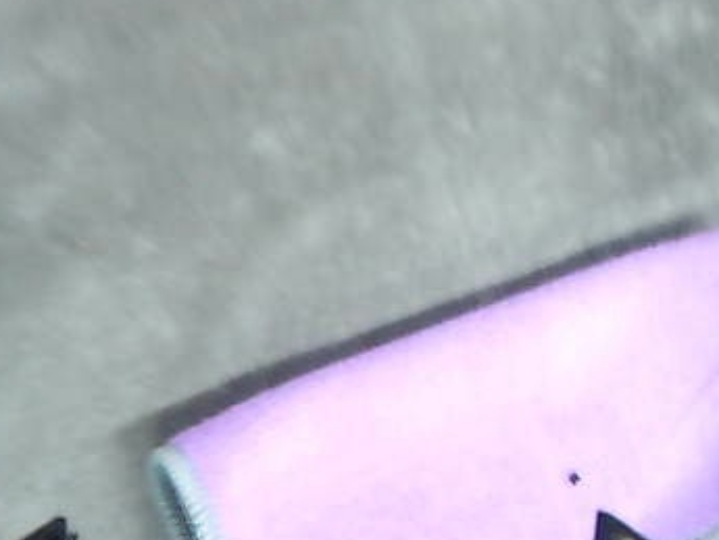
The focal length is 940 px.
which farther point (330,255) or point (67,272): Point (330,255).
point (182,107) distance to camera: 28.8 centimetres.
point (713,413) depth (from camera): 35.7 centimetres.
point-to-point distance point (678,274)–point (330,255): 13.6 centimetres.
